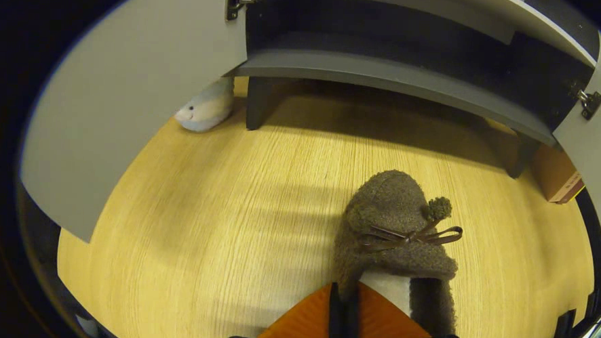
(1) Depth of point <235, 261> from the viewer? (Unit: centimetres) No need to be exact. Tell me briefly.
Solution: Point <235, 261> lies at roughly 18 cm from the camera.
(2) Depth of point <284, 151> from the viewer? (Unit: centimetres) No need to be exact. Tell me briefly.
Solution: Point <284, 151> lies at roughly 27 cm from the camera.
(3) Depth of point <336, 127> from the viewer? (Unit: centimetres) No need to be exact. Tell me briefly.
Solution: Point <336, 127> lies at roughly 30 cm from the camera.
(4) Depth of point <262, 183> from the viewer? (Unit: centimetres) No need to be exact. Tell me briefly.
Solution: Point <262, 183> lies at roughly 24 cm from the camera.
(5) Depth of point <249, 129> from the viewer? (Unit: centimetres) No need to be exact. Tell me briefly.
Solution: Point <249, 129> lies at roughly 30 cm from the camera.
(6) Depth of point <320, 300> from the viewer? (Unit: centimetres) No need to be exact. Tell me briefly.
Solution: Point <320, 300> lies at roughly 10 cm from the camera.
